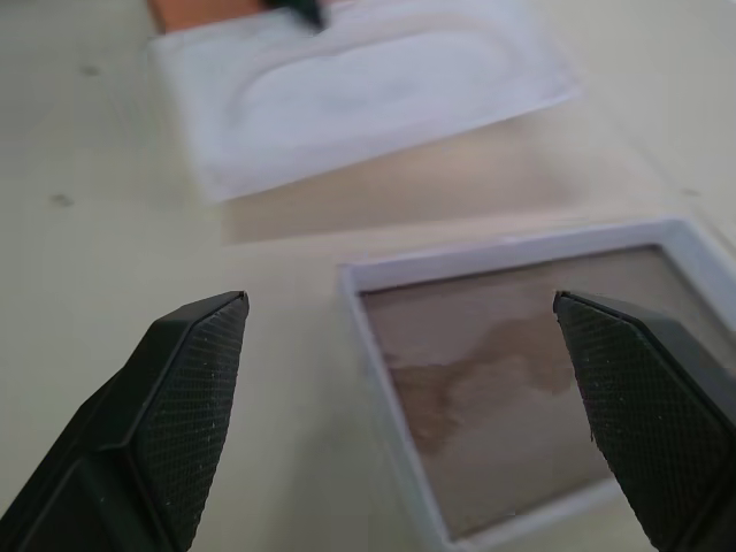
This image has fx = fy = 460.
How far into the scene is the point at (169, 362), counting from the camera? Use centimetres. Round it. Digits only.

7

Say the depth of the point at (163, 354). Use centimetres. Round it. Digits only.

7

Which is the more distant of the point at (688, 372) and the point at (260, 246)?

point at (260, 246)

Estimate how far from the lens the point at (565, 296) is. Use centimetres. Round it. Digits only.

10

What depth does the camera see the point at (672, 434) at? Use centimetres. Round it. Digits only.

6

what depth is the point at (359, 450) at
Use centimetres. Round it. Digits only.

14

